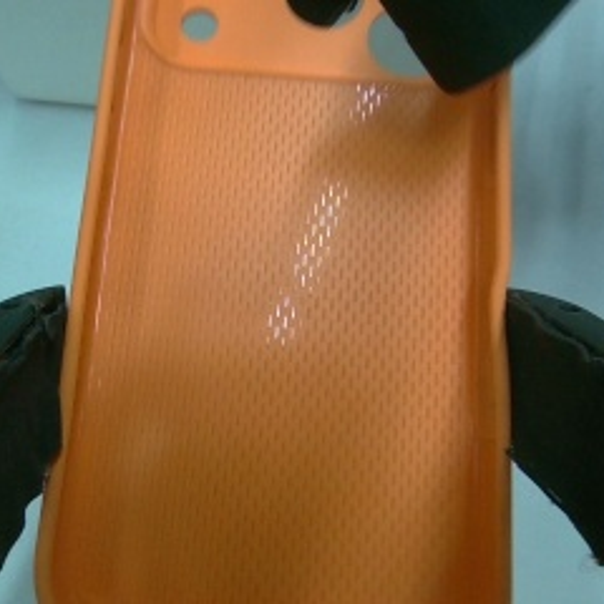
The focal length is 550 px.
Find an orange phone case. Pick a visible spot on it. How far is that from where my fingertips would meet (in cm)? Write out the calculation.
Where the fingertips would meet: pixel (275, 338), depth ≈ 11.4 cm
Orange phone case: pixel (283, 471), depth ≈ 8.9 cm
Forward = object depth - fingertip depth = 8.9 - 11.4 = -2.5 cm
Right of the fingertips ≈ -0.1 cm
Down from the fingertips ≈ 2.0 cm
Distance = √(forward² + right² + down²) = √((-2.5)² + (-0.1)² + 2.0²) = 3.2 cm
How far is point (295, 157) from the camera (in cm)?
10.0
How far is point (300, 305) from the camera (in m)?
0.094
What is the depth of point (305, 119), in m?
0.101
